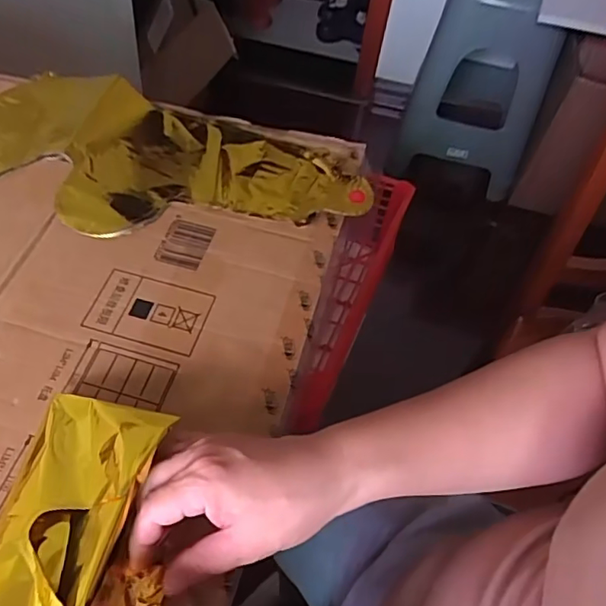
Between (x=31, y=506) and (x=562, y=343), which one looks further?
(x=562, y=343)

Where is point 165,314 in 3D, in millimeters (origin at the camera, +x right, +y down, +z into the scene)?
(-112, 12, 447)

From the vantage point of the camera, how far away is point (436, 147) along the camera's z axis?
209.9cm

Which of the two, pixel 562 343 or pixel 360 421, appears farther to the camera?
pixel 562 343

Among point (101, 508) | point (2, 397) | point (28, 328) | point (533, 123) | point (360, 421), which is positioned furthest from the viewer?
point (533, 123)

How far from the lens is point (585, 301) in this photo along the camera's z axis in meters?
1.034

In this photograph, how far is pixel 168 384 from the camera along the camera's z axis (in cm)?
40.4

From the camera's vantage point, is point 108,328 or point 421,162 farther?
point 421,162

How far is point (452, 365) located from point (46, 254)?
1512mm

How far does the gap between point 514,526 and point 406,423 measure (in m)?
0.107

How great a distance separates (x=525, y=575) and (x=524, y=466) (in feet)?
0.228

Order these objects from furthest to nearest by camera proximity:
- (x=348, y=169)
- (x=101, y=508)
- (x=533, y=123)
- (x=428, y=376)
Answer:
(x=533, y=123) → (x=428, y=376) → (x=348, y=169) → (x=101, y=508)

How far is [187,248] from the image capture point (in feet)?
1.650

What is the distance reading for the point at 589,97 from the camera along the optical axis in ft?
6.158

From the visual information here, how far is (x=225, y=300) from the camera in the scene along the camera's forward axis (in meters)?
0.468

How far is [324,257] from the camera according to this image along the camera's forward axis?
522 mm

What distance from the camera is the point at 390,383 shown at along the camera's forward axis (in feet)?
5.703

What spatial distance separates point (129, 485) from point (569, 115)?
1956 mm

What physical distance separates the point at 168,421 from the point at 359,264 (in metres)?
0.825

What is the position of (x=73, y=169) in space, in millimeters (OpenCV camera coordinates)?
(-220, -122, 540)

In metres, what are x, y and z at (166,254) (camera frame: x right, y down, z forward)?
(-0.121, -0.039, 0.493)

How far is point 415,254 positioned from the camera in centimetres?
210.6

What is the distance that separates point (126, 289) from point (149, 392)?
0.104 meters
